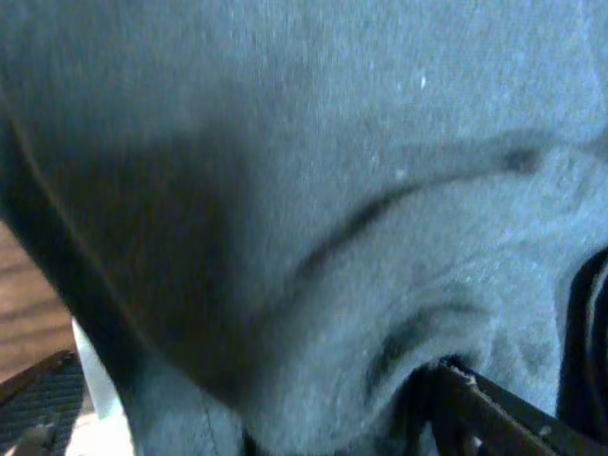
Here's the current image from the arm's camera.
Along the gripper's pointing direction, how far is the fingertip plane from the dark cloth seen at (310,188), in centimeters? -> 0.8
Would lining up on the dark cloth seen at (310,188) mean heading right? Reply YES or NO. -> YES
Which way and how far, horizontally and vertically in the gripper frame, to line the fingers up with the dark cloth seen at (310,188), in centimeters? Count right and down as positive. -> 1.2, -4.3
